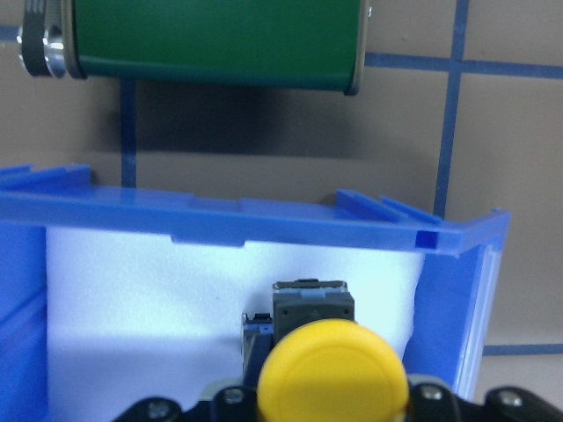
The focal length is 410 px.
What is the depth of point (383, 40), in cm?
29.8
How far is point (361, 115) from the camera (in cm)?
30.4
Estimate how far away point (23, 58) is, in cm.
20.9
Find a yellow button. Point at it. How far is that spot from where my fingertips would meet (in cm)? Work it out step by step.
Where the fingertips would meet: pixel (313, 358), depth ≈ 16.0 cm
Yellow button: pixel (331, 371), depth ≈ 11.8 cm
Forward = object depth - fingertip depth = 11.8 - 16.0 = -4.2 cm
Right of the fingertips ≈ 0.2 cm
Down from the fingertips ≈ -1.1 cm
Distance = sqrt(forward^2 + right^2 + down^2) = sqrt((-4.2)^2 + 0.2^2 + (-1.1)^2) = 4.3 cm
